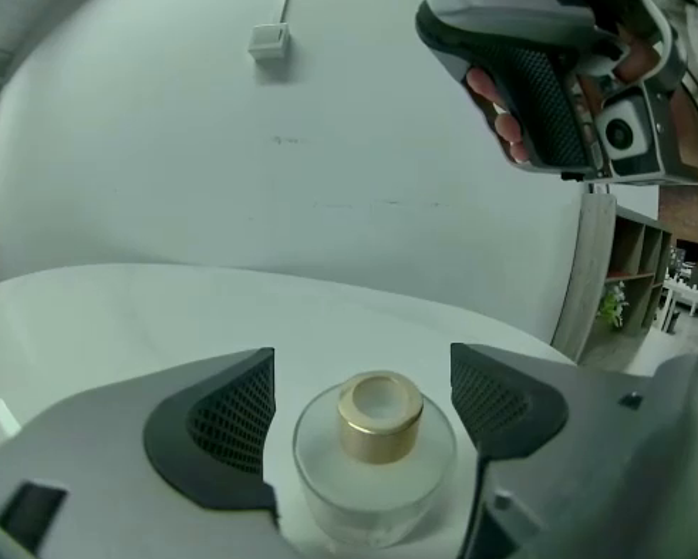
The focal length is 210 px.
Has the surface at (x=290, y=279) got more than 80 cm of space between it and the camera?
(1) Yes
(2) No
(2)
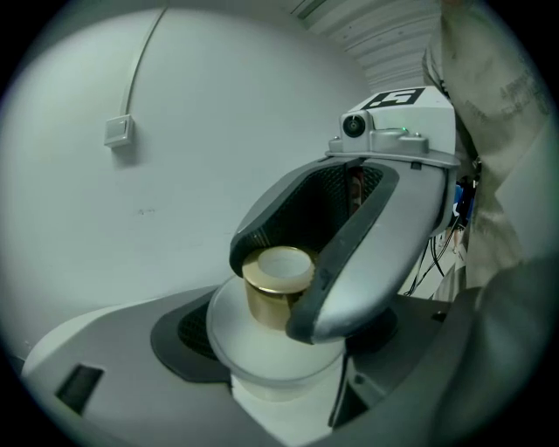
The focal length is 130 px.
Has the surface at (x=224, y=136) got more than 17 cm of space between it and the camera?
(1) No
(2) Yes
(2)
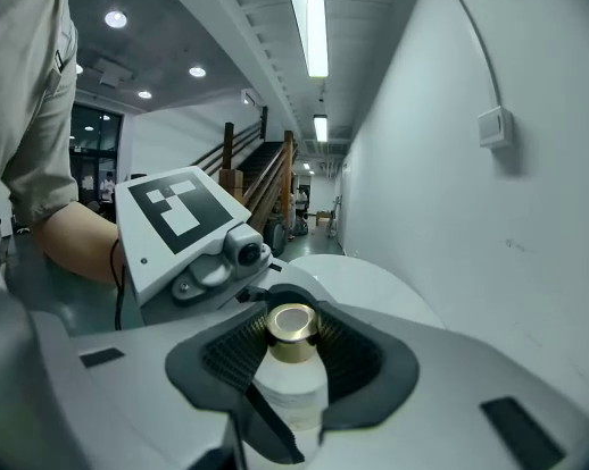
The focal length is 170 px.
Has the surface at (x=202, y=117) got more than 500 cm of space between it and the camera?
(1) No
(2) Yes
(1)
